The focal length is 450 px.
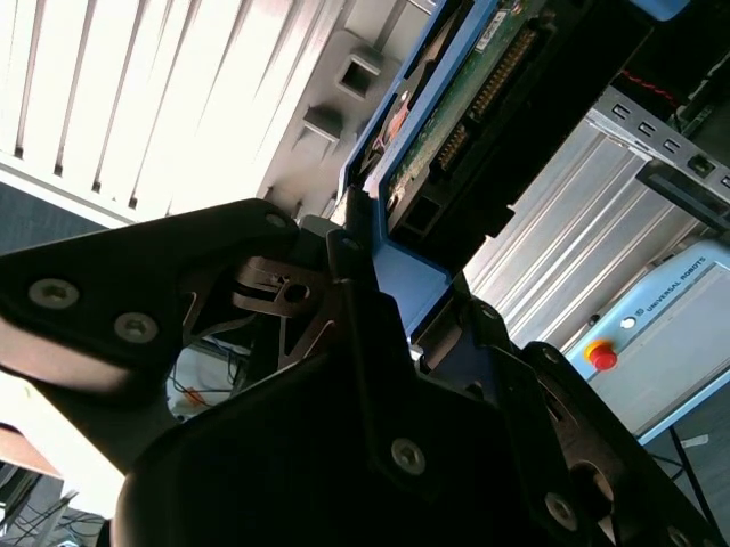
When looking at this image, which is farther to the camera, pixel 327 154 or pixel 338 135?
pixel 327 154

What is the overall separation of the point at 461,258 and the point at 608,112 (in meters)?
0.21

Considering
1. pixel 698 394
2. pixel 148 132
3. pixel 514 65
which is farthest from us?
pixel 698 394

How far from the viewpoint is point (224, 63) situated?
41.8cm

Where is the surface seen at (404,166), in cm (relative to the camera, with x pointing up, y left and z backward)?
(3.5, -1.3, -15.0)

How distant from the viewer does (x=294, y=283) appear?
0.11 meters

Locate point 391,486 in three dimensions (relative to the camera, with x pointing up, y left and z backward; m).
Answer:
(-0.031, -0.004, -0.065)

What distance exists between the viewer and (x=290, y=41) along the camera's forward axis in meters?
0.41

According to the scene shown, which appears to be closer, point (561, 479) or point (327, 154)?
point (561, 479)

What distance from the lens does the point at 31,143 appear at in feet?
1.50

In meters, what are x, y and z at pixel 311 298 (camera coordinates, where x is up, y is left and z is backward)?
(-0.007, 0.013, -0.112)

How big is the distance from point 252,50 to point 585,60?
37.6 centimetres

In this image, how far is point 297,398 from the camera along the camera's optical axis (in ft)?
0.24

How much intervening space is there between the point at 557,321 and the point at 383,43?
1.287ft

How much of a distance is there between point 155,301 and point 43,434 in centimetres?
2.5

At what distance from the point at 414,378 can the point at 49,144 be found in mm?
523

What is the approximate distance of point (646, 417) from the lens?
63.2 centimetres

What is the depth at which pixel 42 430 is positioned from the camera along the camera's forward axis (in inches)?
2.67

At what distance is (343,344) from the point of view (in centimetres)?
8.5

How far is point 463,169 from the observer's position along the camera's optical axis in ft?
0.40

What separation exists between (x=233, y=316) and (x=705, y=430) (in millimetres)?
2369

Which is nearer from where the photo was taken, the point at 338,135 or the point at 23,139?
the point at 338,135

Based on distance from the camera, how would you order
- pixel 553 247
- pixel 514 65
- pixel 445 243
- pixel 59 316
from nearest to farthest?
1. pixel 59 316
2. pixel 514 65
3. pixel 445 243
4. pixel 553 247
